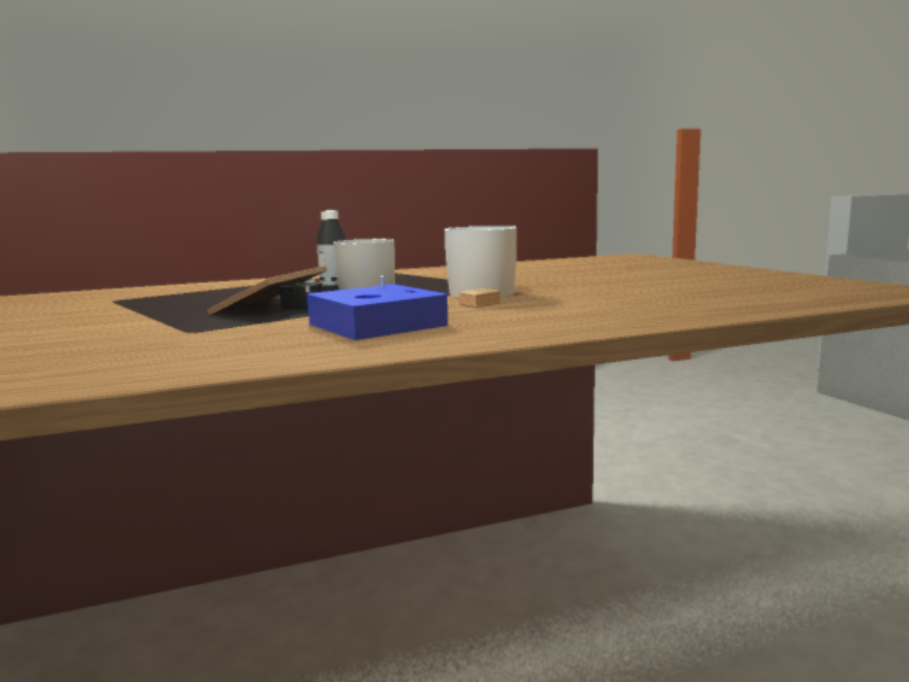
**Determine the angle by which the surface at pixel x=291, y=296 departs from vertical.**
0°.

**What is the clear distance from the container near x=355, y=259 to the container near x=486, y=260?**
3.5 inches.

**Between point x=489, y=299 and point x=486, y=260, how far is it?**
3.2 inches.

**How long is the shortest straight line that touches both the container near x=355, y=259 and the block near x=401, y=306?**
5.9 inches.

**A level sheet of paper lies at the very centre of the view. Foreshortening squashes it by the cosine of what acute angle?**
78°.

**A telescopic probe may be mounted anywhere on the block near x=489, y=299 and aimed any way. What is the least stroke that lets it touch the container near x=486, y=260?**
0.9 inches.

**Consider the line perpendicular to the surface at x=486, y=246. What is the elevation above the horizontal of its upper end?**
1°.

